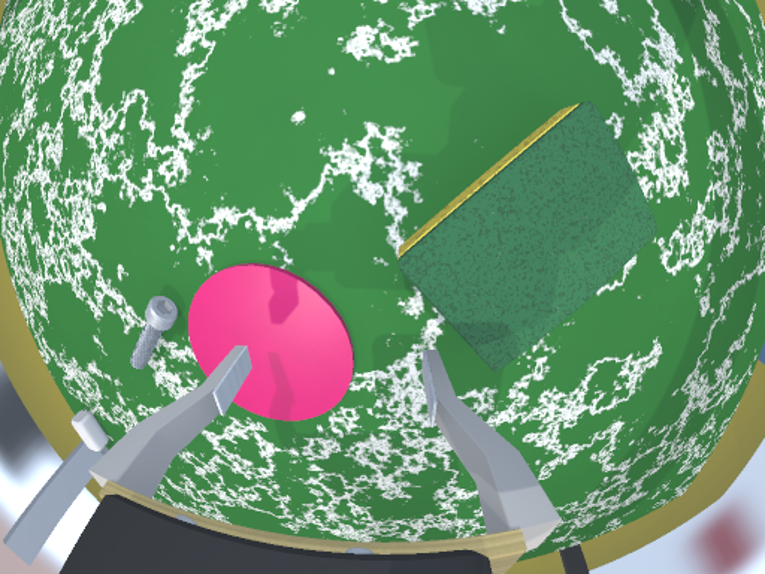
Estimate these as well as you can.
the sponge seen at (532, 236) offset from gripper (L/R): Right by 0.08 meters.
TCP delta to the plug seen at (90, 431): Left by 0.28 meters, down by 0.14 meters, forward by 0.02 meters.
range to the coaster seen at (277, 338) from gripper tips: 0.04 meters.
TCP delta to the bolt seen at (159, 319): Left by 0.10 meters, up by 0.01 meters, forward by 0.02 meters.
